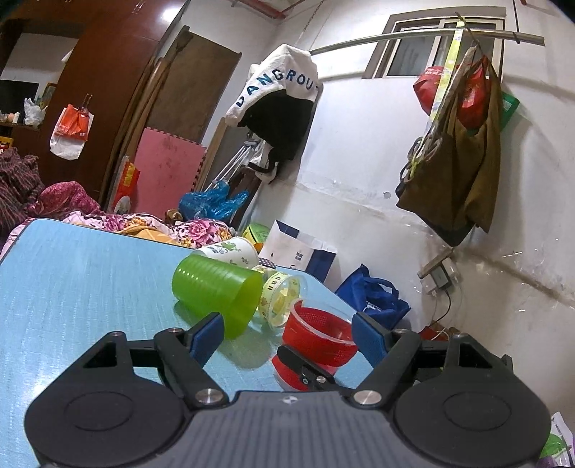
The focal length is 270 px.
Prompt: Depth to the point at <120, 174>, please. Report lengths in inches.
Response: 80.6

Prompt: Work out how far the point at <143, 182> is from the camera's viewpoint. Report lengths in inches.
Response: 94.7

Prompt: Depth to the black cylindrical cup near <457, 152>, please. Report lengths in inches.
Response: not in the image

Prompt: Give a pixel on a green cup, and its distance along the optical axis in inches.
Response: <219, 292>, 9.6 in

